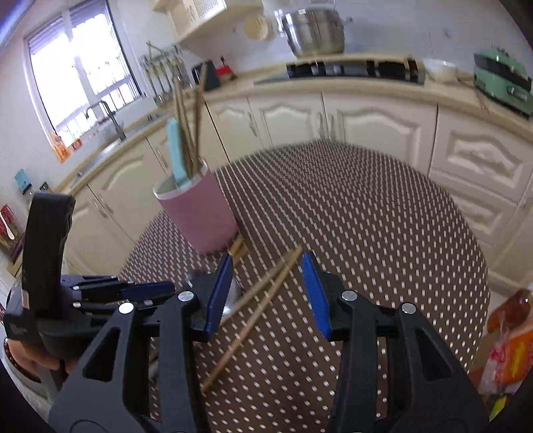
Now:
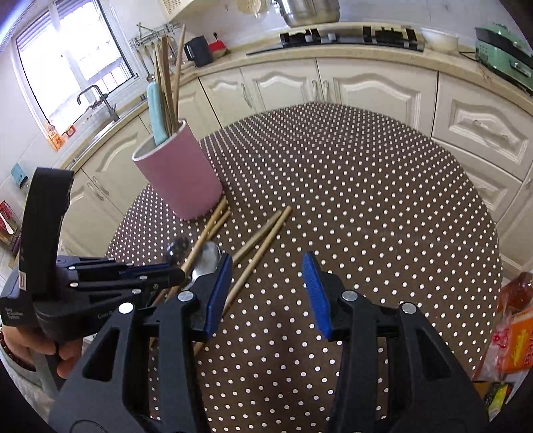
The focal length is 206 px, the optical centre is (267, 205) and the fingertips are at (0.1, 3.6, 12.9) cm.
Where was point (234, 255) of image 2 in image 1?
[251, 288]
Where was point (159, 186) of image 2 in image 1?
[178, 221]
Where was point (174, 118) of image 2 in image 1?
[194, 159]
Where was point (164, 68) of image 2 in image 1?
[184, 107]
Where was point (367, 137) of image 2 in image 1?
[370, 177]
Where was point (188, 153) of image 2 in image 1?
[209, 193]
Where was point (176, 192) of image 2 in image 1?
[194, 227]
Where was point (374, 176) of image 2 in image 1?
[375, 217]
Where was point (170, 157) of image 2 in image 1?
[192, 198]
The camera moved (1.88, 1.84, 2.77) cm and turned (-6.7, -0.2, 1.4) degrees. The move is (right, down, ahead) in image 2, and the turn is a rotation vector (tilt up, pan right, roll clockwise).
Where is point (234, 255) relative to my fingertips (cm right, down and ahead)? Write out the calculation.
Same point in image 1: (251, 288)
Lens distortion: small
Without the rotation = (251, 288) rotated by (6.7, 0.2, -1.4) degrees = (254, 261)
Parallax in x = 254 - 234 = 20 px
Pixels from centre = 254 - 267 = -13 px
Depth = (focal length × move right - pixels from centre × move ahead) / parallax = (206 × 1.88 - (-13) × 2.77) / 20 = (387.28 - (-36.01)) / 20 = 423.29 / 20 = 21.2 cm
Right of the camera ≈ -3.4 cm
Down from the camera ≈ 5.3 cm
From the fingertips = (right, down, depth) - fingertips = (-3.4, 5.3, 21.2) - (0.1, 3.6, 12.9) = (-3.5, 1.7, 8.3) cm
Between the fingers? no
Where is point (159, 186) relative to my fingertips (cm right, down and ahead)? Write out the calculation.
Same point in image 1: (178, 221)
Lens distortion: too large to triangulate
Depth by eye ≈ 22.7 cm
Right of the camera ≈ -13.2 cm
Down from the camera ≈ -2.4 cm
From the fingertips = (right, down, depth) - fingertips = (-13.2, -2.4, 22.7) - (0.1, 3.6, 12.9) = (-13.3, -6.0, 9.8) cm
Between the fingers? no
